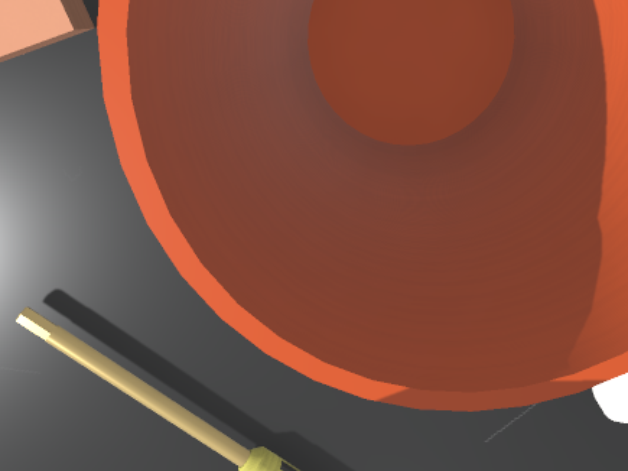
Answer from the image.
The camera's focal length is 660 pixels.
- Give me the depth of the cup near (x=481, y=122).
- 6.7in
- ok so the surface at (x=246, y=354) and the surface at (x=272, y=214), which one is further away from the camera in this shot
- the surface at (x=246, y=354)
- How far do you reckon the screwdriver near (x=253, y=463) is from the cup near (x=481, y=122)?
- 4.9in
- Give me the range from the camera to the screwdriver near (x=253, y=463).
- 8.1in
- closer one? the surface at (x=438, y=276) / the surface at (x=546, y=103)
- the surface at (x=438, y=276)
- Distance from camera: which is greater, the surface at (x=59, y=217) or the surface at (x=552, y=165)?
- the surface at (x=59, y=217)
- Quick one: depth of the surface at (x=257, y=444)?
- 8.5in
